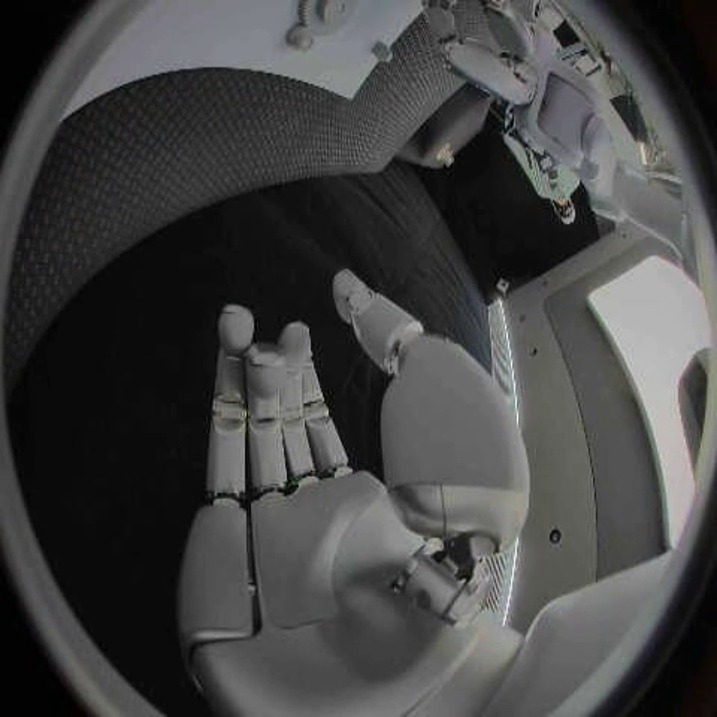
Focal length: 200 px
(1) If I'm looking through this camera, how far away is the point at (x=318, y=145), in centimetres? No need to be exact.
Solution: About 28 centimetres.
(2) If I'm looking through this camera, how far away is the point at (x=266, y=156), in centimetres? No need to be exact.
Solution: About 21 centimetres.
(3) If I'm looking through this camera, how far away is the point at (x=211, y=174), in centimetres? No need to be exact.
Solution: About 16 centimetres.
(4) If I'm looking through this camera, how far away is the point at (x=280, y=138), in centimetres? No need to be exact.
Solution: About 20 centimetres.
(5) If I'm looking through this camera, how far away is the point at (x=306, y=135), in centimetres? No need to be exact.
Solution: About 23 centimetres.
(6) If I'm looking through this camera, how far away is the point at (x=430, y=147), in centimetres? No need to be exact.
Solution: About 96 centimetres.
